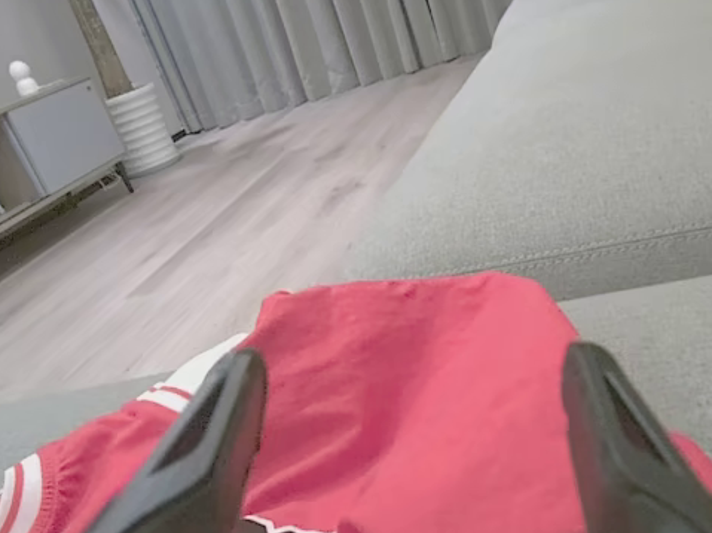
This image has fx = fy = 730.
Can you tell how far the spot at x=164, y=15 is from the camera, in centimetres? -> It's 388.5 centimetres away.
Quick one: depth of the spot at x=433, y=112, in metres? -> I'd say 2.670 metres.
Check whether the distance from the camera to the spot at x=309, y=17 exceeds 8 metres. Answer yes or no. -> no
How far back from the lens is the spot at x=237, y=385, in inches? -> Approximately 3.9 inches.
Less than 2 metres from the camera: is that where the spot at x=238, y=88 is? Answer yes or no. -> no
